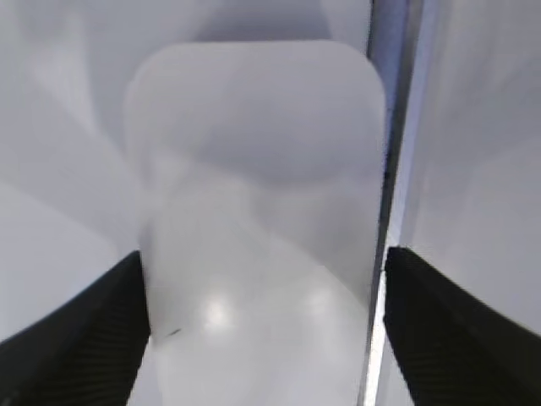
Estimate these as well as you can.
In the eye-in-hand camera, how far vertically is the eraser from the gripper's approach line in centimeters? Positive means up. 2.0
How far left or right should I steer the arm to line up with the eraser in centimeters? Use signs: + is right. -0.3
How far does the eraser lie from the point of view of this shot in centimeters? 11.3
